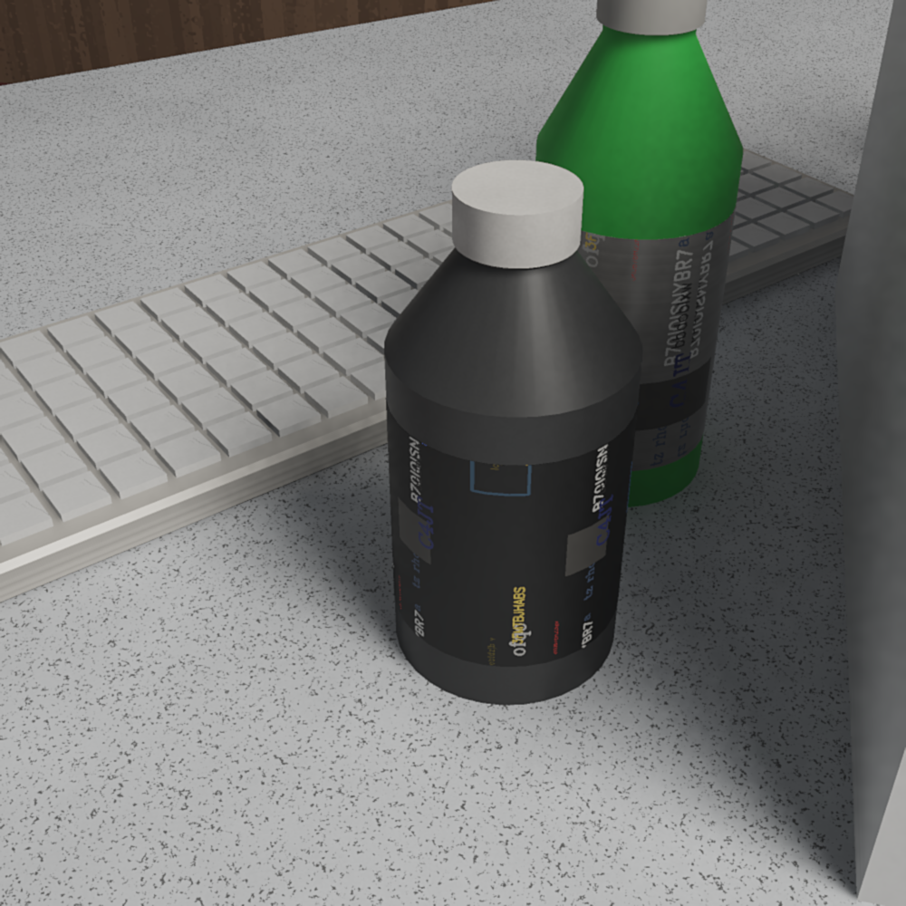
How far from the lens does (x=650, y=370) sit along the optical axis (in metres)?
0.375

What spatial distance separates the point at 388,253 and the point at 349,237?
0.023 m

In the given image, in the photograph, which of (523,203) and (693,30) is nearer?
(523,203)

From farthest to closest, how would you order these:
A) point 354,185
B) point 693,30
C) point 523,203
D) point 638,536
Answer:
point 354,185 > point 638,536 > point 693,30 > point 523,203

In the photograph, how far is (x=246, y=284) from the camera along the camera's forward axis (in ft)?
1.626

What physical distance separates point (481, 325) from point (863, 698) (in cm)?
13.9

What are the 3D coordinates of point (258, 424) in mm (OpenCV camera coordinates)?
(-65, -10, 416)

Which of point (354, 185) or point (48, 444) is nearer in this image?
point (48, 444)

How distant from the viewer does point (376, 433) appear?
428mm

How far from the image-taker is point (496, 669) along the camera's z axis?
0.330m

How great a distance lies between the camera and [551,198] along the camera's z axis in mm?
277

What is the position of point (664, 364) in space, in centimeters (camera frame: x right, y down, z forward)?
(6.4, -2.7, 37.6)

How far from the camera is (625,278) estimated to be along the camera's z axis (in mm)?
357

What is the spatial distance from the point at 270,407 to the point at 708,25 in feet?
1.724

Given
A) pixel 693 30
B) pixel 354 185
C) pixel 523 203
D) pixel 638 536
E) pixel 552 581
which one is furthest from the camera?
pixel 354 185

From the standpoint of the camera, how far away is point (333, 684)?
0.344 meters

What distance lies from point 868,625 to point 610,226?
0.424ft

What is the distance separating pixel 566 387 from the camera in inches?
11.13

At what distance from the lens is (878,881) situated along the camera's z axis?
28.3 cm

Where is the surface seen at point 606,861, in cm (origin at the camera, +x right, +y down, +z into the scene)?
(3.7, 9.8, 29.7)

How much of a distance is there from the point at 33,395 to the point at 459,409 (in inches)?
8.44

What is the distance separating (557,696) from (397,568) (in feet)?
0.185
